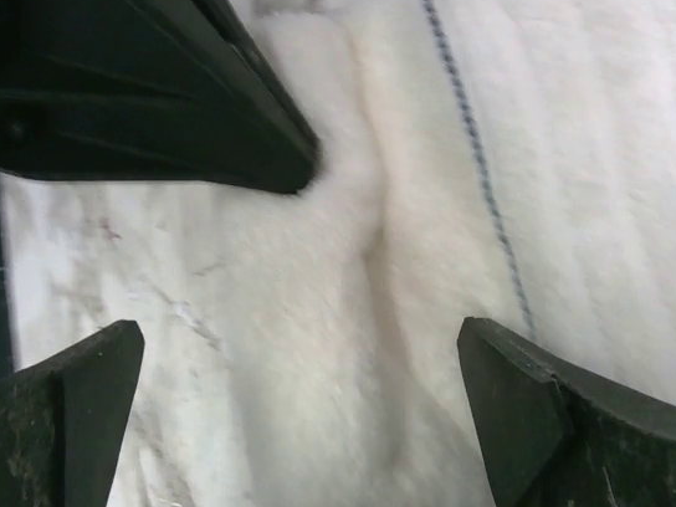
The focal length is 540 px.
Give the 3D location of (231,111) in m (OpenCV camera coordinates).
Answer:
(-0.025, -0.034, 0.127)

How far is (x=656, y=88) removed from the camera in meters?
0.139

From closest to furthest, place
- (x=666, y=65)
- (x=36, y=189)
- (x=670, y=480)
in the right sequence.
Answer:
1. (x=670, y=480)
2. (x=666, y=65)
3. (x=36, y=189)

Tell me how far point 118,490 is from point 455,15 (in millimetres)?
223

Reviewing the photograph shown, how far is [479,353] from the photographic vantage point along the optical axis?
135mm

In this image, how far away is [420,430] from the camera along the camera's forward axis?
16.1 centimetres

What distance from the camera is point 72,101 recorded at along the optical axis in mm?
117

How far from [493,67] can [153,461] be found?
19.2 cm

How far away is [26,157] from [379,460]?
0.398 feet

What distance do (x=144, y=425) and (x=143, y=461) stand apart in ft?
0.049

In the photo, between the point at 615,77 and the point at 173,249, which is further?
the point at 173,249

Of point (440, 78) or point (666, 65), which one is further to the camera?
point (440, 78)

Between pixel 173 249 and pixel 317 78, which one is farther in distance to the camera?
pixel 173 249

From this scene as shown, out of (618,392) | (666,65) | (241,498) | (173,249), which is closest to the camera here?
(618,392)

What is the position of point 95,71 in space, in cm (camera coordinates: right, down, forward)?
(-5.4, -4.0, 11.9)

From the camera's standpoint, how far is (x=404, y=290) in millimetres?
168

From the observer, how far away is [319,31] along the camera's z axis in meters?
0.160

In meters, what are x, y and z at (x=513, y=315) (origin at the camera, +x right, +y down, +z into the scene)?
(0.049, 0.017, 0.152)

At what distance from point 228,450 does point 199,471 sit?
0.017m

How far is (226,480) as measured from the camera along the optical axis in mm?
197

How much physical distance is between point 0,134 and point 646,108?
0.158 m

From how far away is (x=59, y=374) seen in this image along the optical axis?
10.0 centimetres

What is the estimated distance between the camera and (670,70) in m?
0.137
